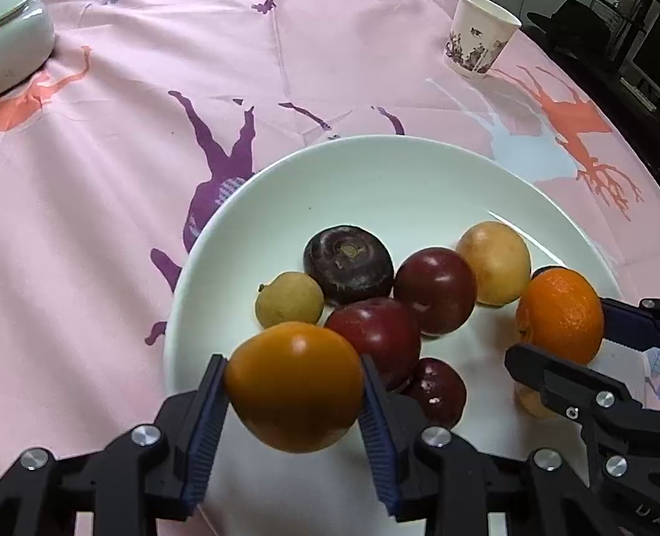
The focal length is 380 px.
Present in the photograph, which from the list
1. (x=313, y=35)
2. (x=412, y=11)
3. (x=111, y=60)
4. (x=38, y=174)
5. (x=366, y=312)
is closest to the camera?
(x=366, y=312)

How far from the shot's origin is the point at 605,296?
19.8 centimetres

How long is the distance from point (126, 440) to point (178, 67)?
1.011 ft

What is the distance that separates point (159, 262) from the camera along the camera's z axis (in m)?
0.178

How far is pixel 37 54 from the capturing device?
0.823 ft

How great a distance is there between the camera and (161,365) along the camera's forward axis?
15.6cm

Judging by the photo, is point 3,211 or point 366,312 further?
point 3,211

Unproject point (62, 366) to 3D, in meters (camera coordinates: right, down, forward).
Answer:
(-0.124, 0.047, 0.143)

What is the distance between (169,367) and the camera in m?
0.126

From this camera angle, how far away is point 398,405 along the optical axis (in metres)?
0.094

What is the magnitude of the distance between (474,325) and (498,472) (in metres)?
0.127

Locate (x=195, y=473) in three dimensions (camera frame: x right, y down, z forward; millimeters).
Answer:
(-28, 45, 72)

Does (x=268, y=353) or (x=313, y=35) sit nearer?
(x=268, y=353)

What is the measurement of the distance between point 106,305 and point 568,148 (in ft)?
1.314

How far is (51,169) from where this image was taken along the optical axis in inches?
7.83

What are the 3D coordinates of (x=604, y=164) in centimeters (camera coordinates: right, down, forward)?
(29.1, -10.6, 31.4)

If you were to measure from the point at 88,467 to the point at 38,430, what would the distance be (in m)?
0.104

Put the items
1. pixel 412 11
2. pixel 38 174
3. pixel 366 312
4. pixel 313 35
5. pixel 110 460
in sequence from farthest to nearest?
pixel 412 11, pixel 313 35, pixel 38 174, pixel 366 312, pixel 110 460

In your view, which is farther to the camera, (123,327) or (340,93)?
(340,93)

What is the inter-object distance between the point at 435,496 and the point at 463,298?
107 mm

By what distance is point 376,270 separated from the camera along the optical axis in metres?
0.173

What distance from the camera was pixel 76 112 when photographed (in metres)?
0.232

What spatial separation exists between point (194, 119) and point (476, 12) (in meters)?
0.290
